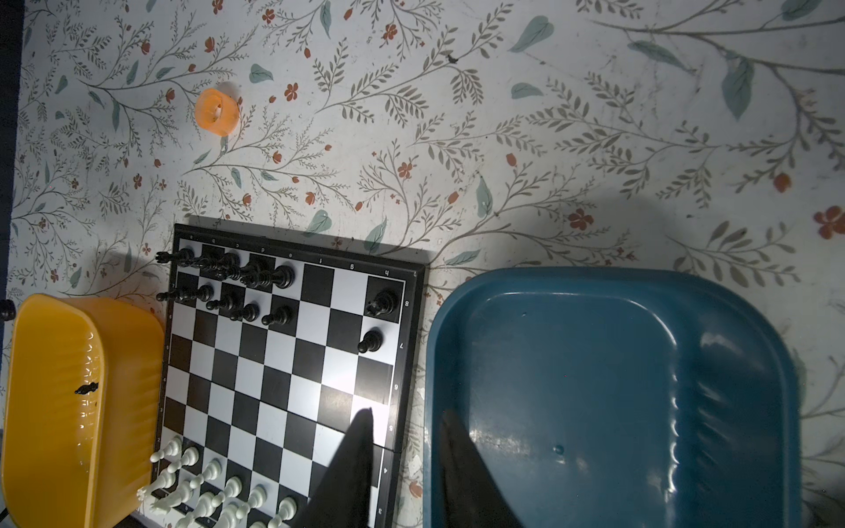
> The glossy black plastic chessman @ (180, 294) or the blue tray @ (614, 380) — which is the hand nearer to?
the blue tray
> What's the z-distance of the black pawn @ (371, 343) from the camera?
approximately 9.0 inches
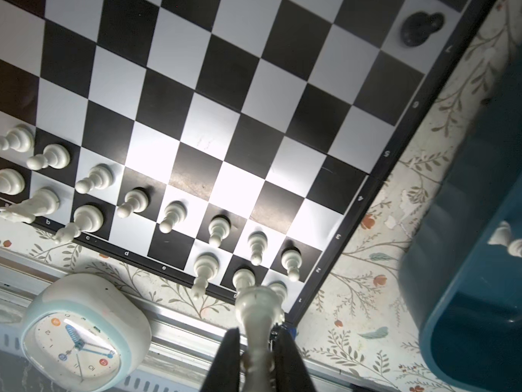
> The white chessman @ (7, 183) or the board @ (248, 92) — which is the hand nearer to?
the board
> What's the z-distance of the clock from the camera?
approximately 8.8 inches
